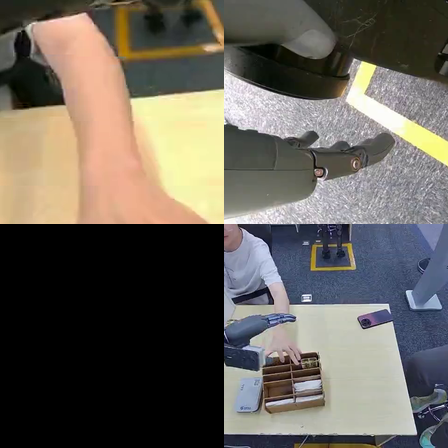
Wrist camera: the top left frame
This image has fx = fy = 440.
Let me know whether point (66, 192) is farther from the camera than 0.2 m. True or false?

true

Let me know whether point (214, 156) is farther from the camera than 0.2 m. True or false?

true

Let me know whether point (187, 146) is farther from the camera than 0.69 m. True or false?

false

Let me know whether point (187, 138) is farther from the camera than 0.4 m. True or false?

true

